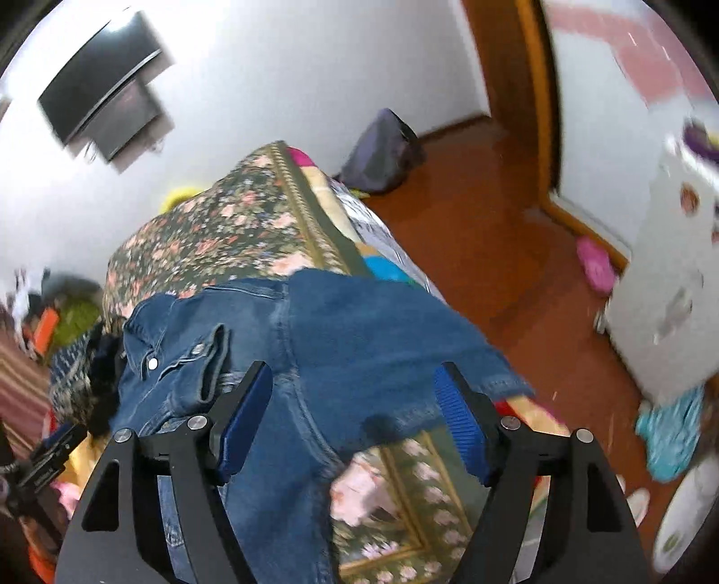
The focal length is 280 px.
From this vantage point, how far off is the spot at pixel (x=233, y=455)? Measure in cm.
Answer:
About 7 cm.
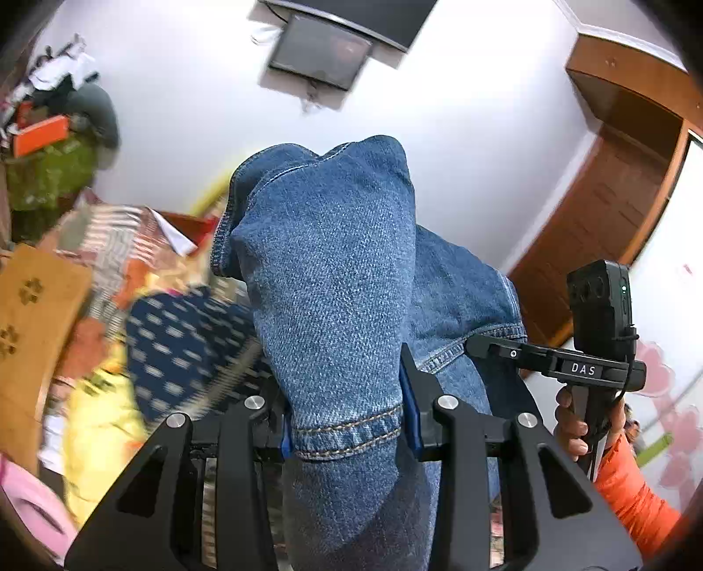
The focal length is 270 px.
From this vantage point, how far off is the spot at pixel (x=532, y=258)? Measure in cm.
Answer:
About 194 cm.
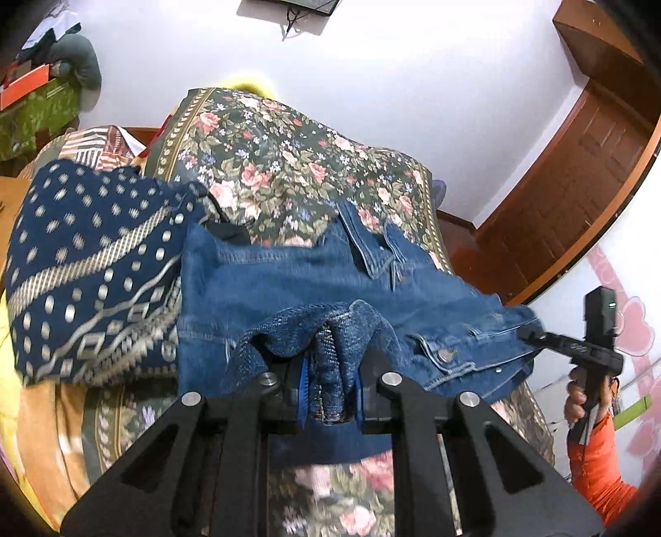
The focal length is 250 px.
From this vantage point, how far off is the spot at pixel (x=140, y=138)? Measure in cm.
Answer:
About 51 cm.
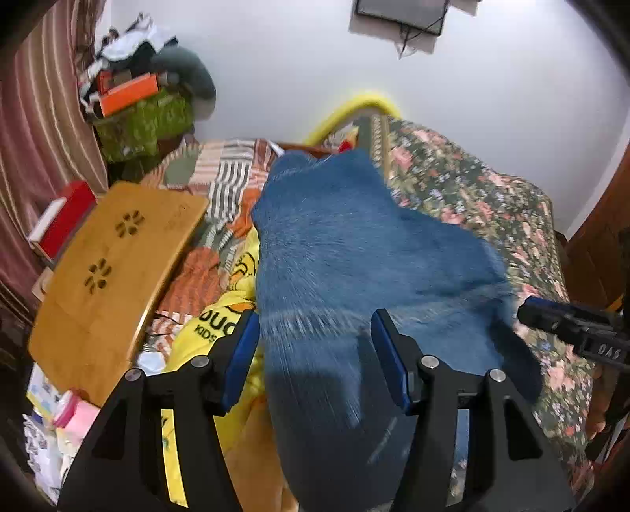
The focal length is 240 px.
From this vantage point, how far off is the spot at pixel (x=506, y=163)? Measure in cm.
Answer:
About 110 cm.
